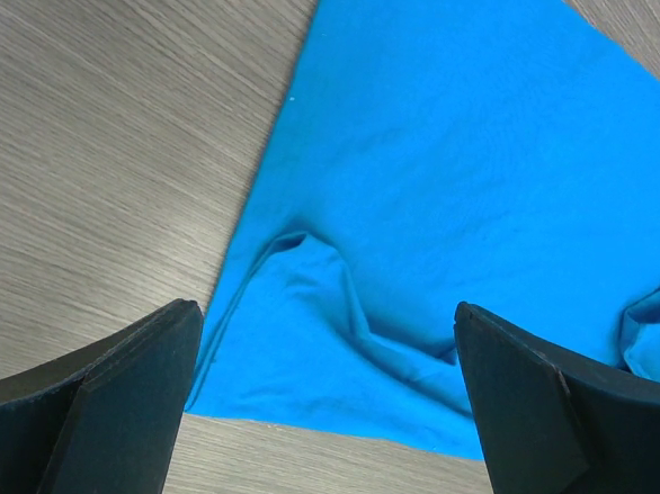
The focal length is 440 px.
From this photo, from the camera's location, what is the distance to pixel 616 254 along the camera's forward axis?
0.359 meters

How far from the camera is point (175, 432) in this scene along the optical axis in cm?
12.5

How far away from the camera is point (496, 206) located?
30.4cm

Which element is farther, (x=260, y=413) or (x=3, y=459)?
(x=260, y=413)

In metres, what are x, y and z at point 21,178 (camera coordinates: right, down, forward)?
(-0.147, -0.033, 0.211)

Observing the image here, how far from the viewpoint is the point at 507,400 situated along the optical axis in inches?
4.10

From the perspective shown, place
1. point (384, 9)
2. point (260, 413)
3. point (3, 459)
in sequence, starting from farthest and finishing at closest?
point (260, 413), point (384, 9), point (3, 459)

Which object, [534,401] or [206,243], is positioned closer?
[534,401]

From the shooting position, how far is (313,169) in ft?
0.834

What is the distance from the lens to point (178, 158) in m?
0.230

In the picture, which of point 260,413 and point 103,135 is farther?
point 260,413

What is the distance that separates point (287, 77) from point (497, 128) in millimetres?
140

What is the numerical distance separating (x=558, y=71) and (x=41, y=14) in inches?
11.33

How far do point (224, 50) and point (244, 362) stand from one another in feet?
0.600

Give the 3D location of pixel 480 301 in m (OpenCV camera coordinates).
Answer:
(0.112, 0.040, 0.328)

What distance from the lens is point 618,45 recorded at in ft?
0.957

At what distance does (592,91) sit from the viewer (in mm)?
297

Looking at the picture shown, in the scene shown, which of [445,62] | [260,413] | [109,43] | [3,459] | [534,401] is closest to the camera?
[3,459]

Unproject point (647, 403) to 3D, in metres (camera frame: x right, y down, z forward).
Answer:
(0.044, 0.022, 0.060)

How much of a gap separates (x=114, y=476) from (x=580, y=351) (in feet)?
1.306

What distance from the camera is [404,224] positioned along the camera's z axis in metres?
0.285

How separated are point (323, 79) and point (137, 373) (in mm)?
187

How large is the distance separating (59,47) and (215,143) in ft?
0.258
